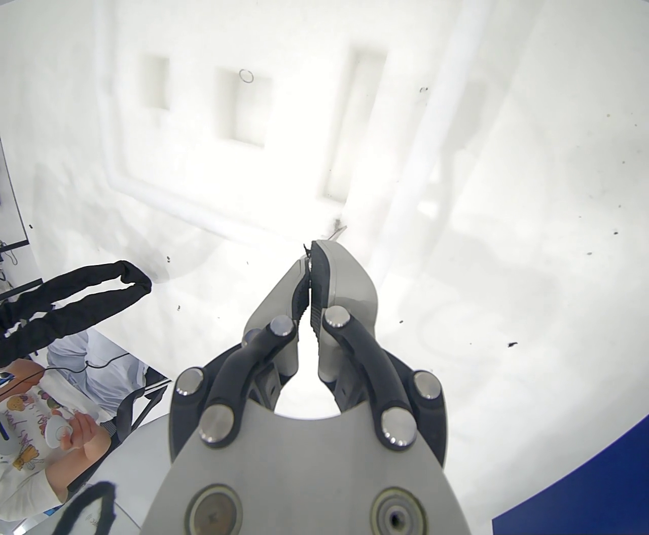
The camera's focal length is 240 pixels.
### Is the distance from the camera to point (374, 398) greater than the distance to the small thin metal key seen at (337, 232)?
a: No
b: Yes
a

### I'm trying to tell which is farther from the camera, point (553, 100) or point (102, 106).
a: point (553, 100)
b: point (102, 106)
b

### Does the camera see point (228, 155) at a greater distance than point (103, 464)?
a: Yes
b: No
b

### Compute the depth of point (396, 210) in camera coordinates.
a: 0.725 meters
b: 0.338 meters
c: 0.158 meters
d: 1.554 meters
c

